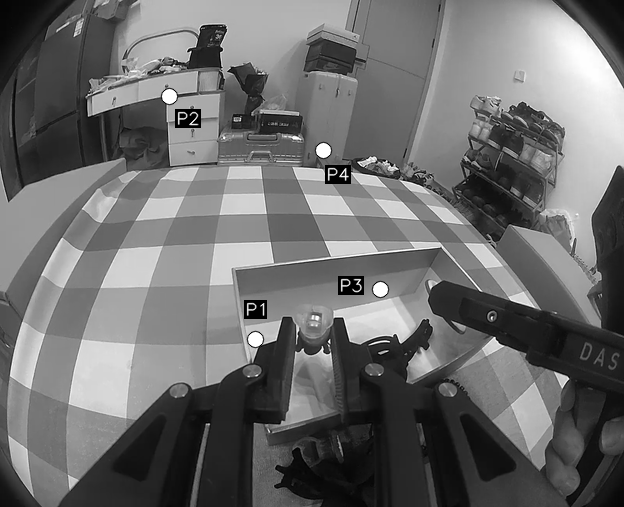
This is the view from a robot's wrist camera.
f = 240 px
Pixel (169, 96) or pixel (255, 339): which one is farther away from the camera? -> pixel (169, 96)
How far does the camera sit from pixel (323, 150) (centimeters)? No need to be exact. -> 143
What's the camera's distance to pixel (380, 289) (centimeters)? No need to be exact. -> 21
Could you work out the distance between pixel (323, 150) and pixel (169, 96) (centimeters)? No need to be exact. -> 106
